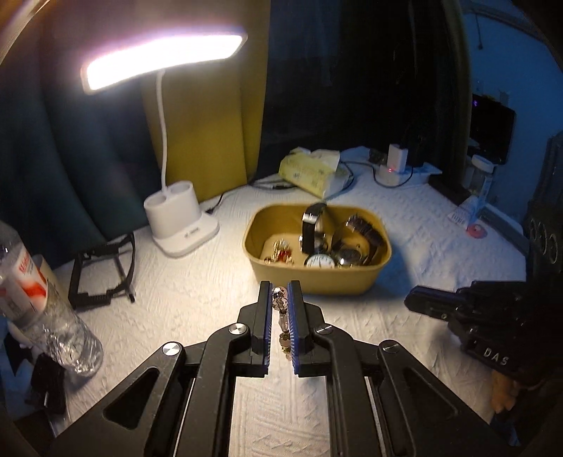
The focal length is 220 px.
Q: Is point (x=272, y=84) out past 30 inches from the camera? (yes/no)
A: No.
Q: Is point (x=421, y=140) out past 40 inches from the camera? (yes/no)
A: No.
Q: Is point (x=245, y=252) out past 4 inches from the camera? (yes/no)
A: Yes.
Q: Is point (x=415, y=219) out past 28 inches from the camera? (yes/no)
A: No.
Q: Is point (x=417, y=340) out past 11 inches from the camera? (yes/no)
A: No.
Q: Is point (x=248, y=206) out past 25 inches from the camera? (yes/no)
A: No.
